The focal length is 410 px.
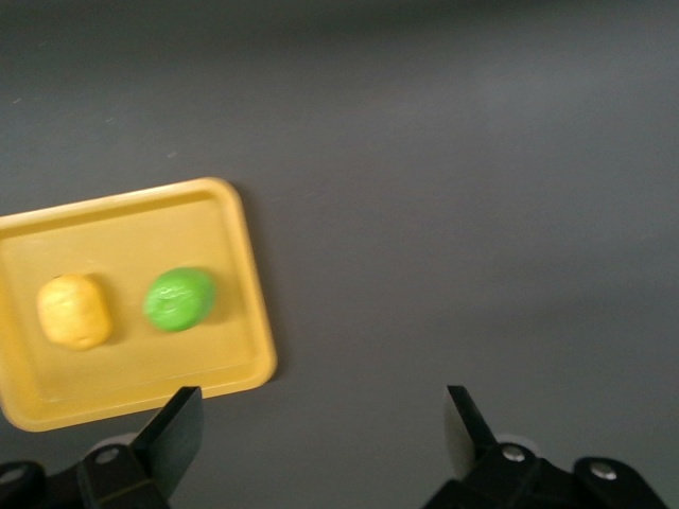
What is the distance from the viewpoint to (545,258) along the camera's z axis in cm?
54.4

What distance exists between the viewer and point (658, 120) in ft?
1.736

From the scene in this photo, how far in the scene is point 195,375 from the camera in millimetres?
528

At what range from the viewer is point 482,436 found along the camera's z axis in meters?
0.115

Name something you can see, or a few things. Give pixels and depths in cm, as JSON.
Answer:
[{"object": "apple", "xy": [178, 299], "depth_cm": 45.9}, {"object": "potato", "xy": [73, 310], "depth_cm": 46.7}, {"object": "tray", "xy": [139, 383], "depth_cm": 52.6}]

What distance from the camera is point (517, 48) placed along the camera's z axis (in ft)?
1.648

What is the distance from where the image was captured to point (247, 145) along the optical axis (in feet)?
1.625

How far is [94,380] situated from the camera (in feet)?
1.709

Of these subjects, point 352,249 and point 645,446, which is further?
point 645,446

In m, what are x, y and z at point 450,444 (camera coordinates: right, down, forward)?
(0.037, 0.065, 0.140)

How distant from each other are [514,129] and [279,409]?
474 millimetres

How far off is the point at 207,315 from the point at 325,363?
0.537 feet

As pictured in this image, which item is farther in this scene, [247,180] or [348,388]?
[348,388]

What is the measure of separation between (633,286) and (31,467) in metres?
0.663

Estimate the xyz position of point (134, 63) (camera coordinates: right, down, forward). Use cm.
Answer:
(-24.2, -22.5, 47.3)

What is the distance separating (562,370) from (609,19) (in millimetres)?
460

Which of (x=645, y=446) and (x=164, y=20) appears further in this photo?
(x=645, y=446)

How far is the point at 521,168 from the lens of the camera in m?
0.524
